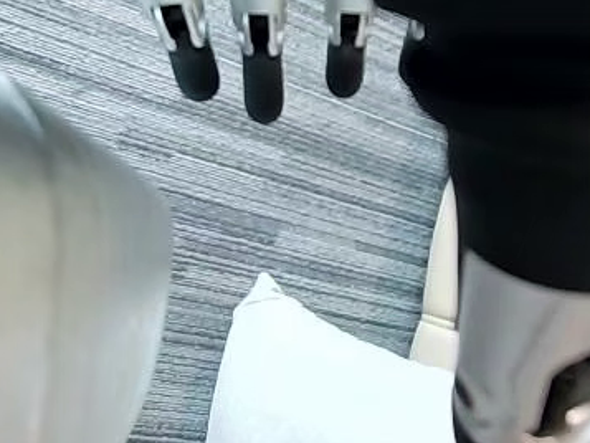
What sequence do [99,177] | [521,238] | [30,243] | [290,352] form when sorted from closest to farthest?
1. [521,238]
2. [30,243]
3. [99,177]
4. [290,352]

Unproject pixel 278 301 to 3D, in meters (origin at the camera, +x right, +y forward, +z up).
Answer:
(-0.017, 0.533, -0.084)

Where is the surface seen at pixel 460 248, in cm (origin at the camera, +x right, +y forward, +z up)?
(2.6, 7.9, -0.4)

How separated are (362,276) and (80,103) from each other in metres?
0.39

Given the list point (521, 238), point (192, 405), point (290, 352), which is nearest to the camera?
point (521, 238)

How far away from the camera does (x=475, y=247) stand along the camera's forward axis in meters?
0.07

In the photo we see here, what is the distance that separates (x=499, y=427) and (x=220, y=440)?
0.46 meters

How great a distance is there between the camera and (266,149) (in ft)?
2.00

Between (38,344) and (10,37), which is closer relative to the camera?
(38,344)

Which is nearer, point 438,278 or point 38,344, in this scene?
point 38,344

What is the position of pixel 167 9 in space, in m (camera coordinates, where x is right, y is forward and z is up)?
(-0.036, 0.141, 0.061)

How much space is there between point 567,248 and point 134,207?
13.8 centimetres

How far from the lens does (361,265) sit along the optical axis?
64.9 centimetres

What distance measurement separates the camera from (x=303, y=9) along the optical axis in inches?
24.80

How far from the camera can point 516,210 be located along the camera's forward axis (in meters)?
0.06

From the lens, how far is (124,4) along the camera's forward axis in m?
0.56

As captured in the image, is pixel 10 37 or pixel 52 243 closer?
pixel 52 243

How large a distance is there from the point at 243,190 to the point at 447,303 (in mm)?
272

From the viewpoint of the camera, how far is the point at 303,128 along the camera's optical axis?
62.6 cm

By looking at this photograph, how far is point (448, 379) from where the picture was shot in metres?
0.35

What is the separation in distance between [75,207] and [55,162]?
1.2 centimetres

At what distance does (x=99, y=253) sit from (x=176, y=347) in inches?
18.10

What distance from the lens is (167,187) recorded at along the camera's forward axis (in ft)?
1.86
